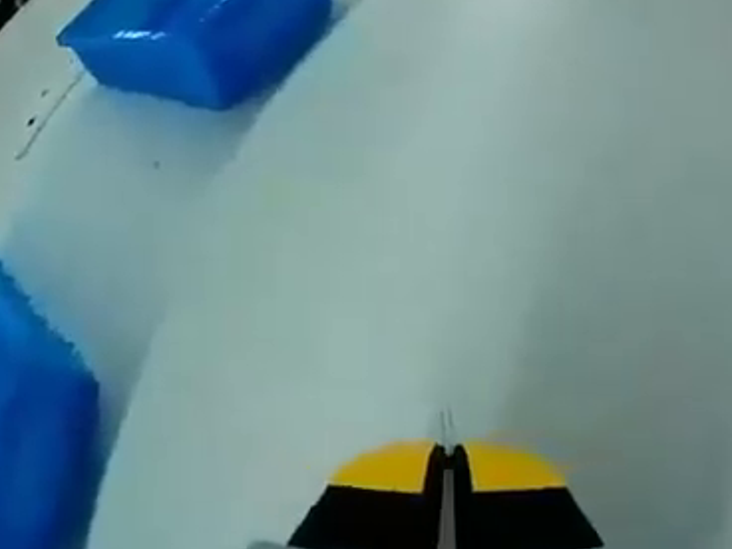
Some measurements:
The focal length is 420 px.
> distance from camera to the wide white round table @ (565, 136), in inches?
roughly 6.4 in
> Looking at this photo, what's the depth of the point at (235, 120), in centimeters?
roughly 19.5 cm
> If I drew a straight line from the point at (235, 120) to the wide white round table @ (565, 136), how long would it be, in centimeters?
roughly 16.0 cm
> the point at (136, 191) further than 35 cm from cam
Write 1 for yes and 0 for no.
0
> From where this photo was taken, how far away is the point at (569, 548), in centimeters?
roughly 5.8 cm
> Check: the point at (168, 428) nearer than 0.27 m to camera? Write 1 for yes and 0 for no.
1
